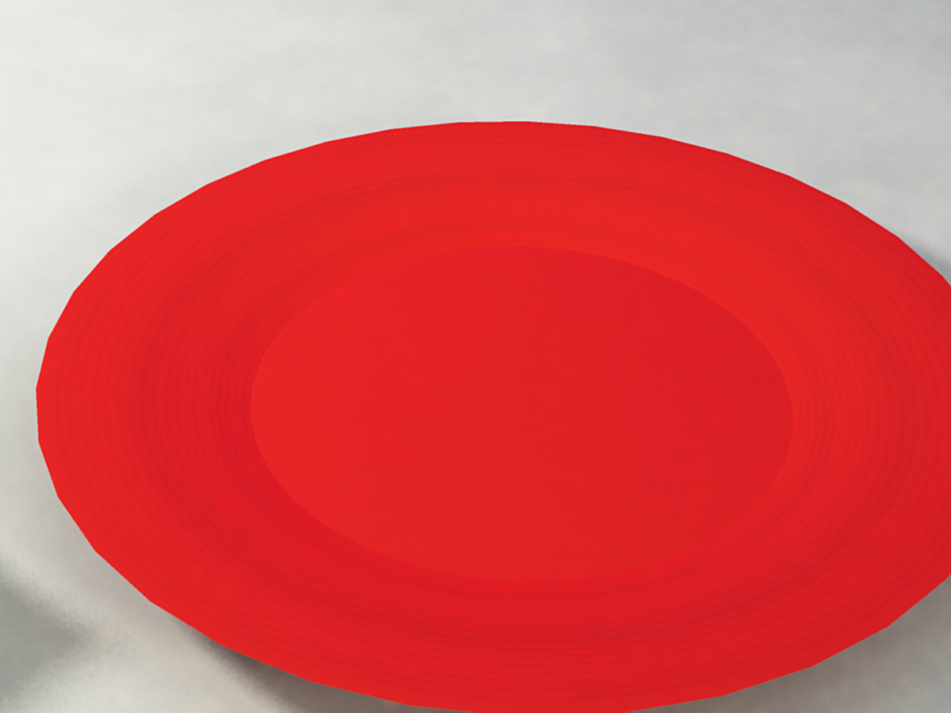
Question: If you measured from the camera, would the plate @ <511, 417> or the spot at pixel <307, 55> be closer?
Answer: Looks like the plate @ <511, 417>.

Question: Say which is nearer to the lens: the spot at pixel <276, 169> or the spot at pixel <295, 396>.
Answer: That's the spot at pixel <295, 396>.

Question: How much distance separates the camera from the spot at pixel <125, 398> in cm?
Answer: Around 42.9 centimeters.

Question: Where along the depth axis is the spot at pixel <737, 247>, counting from the camera in cm?
Answer: It's 49.4 centimeters away.

